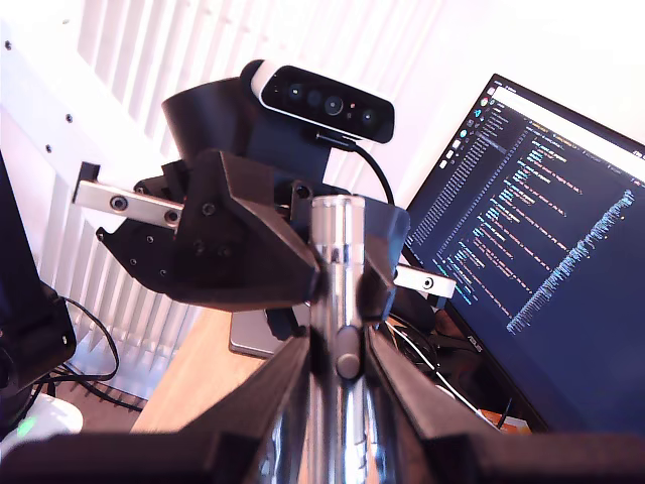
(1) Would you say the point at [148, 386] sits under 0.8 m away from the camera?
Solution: no
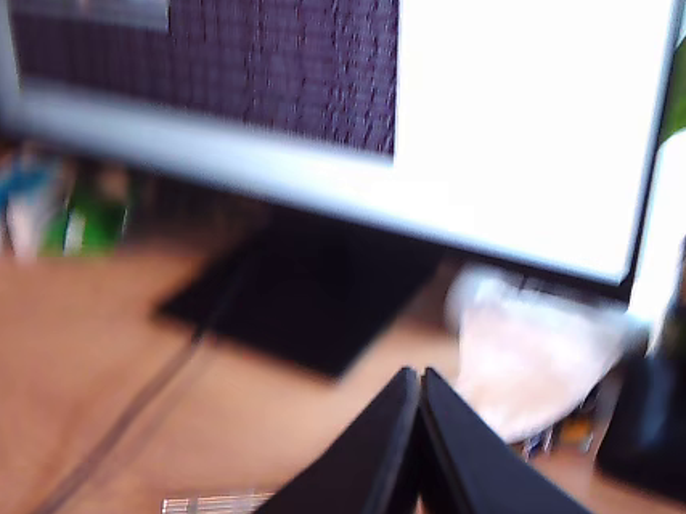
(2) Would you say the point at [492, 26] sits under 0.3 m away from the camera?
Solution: no
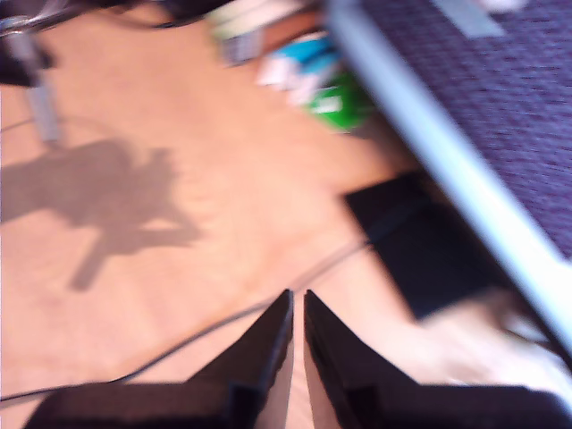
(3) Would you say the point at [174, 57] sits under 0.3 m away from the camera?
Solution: no
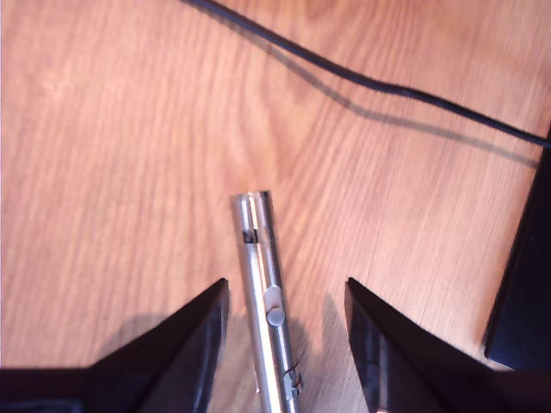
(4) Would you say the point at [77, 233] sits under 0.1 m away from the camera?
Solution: no
